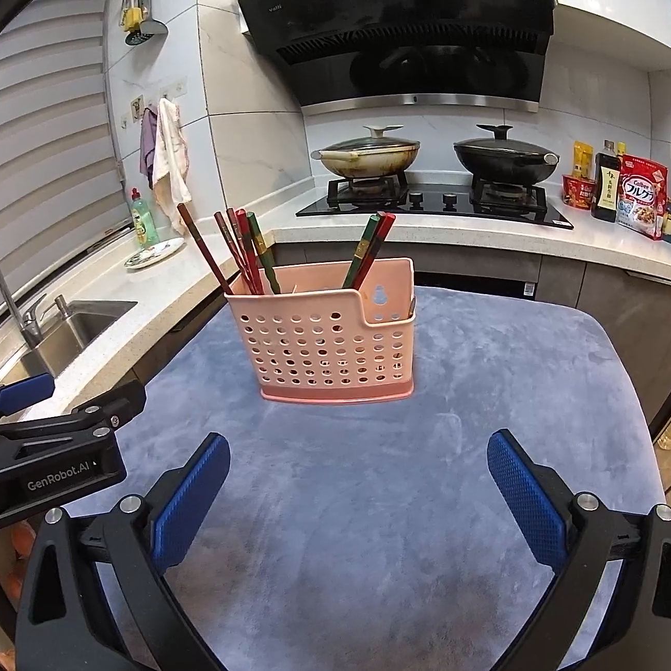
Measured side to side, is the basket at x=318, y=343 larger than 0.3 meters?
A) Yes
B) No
B)
